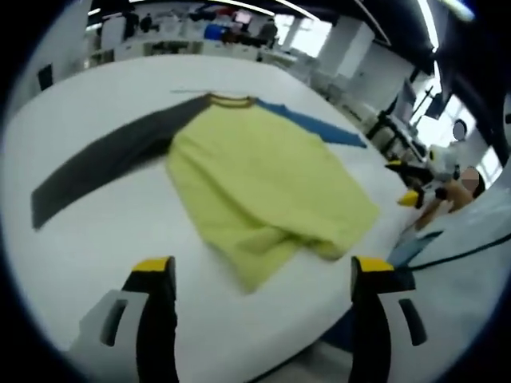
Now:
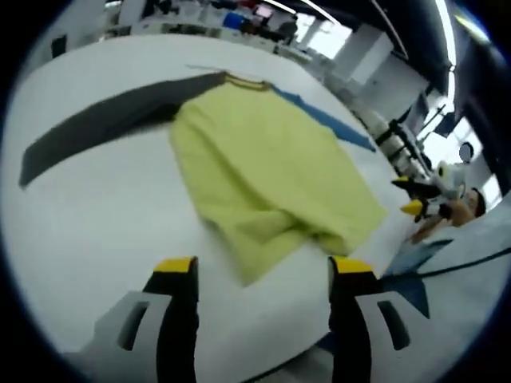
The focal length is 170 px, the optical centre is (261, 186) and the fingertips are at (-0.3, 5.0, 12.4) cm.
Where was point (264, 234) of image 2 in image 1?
[260, 247]
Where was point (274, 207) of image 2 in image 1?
[267, 224]
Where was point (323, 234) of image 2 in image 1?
[315, 242]
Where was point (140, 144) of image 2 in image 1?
[140, 181]
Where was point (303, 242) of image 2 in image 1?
[298, 251]
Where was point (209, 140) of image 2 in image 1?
[202, 168]
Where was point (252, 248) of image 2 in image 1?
[251, 261]
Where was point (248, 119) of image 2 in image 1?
[236, 140]
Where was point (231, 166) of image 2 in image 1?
[225, 190]
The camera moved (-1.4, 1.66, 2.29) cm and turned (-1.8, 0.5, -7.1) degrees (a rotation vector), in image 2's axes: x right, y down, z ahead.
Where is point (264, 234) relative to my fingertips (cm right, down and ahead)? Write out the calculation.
In image 1: (260, 247)
Lens distortion: small
Without the rotation = (260, 247) rotated by (1.8, -0.5, 7.1) degrees = (251, 240)
Shift in x = 251 - 264 = -13 px
Pixels from centre = 251 - 261 = -10 px
Depth = (focal length * move right - pixels from centre * move ahead) / shift = (170 * (-1.4) - (-10) * 2.29) / (-13) = (-238 - (-22.9)) / (-13) = -215.1 / (-13) = 16.5 cm
Right of the camera = (x - centre x) * depth / focal length = (264 - 261) * 16.5 / 170 = 0.3 cm
Down from the camera = (y - centre y) * depth / focal length = (234 - 186) * 16.5 / 170 = 4.7 cm
Offset = (right, down, depth) - fingertips = (0.3, 4.7, 16.5) - (-0.3, 5.0, 12.4) = (0.6, -0.3, 4.1) cm
If I closed now, would that point be between the fingertips? no
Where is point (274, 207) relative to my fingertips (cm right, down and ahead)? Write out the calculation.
In image 1: (267, 224)
Lens distortion: small
Without the rotation = (267, 224) rotated by (1.8, -0.5, 7.1) degrees = (261, 219)
Shift in x = 261 - 274 = -13 px
Pixels from centre = 261 - 261 = 0 px
Depth = (focal length * move right - pixels from centre * move ahead) / shift = (170 * (-1.4) - 0 * 2.29) / (-13) = (-238 - 0) / (-13) = -238 / (-13) = 18.3 cm
Right of the camera = (x - centre x) * depth / focal length = (274 - 261) * 18.3 / 170 = 1.4 cm
Down from the camera = (y - centre y) * depth / focal length = (207 - 186) * 18.3 / 170 = 2.3 cm
Offset = (right, down, depth) - fingertips = (1.4, 2.3, 18.3) - (-0.3, 5.0, 12.4) = (1.7, -2.7, 5.9) cm
If I closed now, would that point be between the fingertips? no
